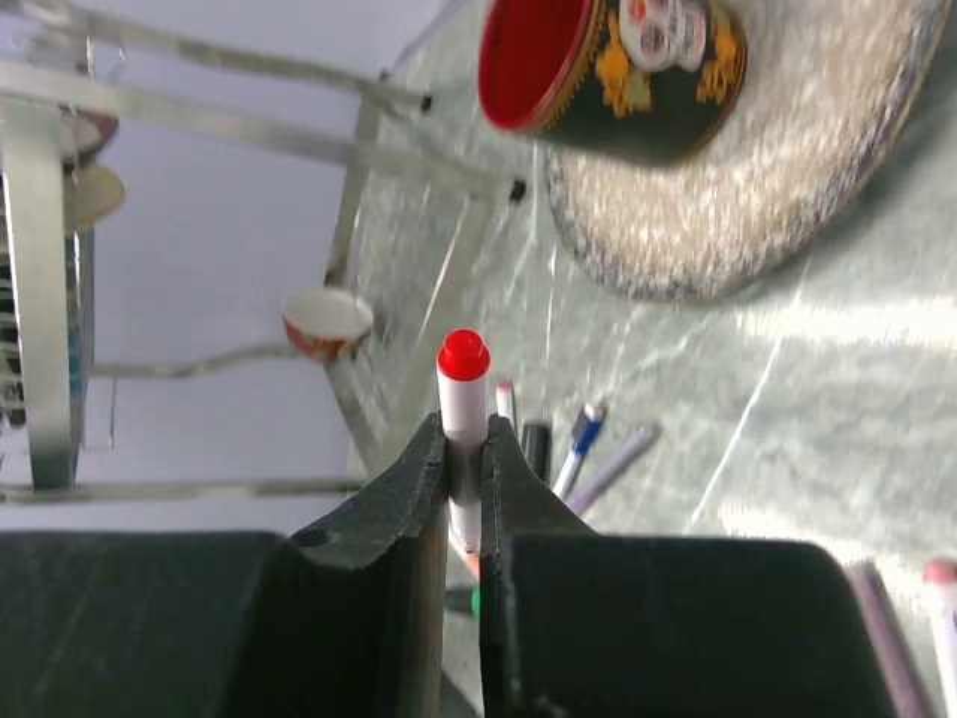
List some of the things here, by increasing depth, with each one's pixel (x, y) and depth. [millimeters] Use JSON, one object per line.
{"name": "purple marker", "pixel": [906, 688], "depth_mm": 242}
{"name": "round speckled tray", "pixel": [830, 86], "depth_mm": 278}
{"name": "dark green mug", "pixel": [652, 83], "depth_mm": 295}
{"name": "purple marker", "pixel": [642, 437], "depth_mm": 378}
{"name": "blue and white marker", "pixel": [588, 424], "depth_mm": 415}
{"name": "white metal rack", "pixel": [50, 287], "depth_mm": 424}
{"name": "red and white bowl", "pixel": [329, 325], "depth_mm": 746}

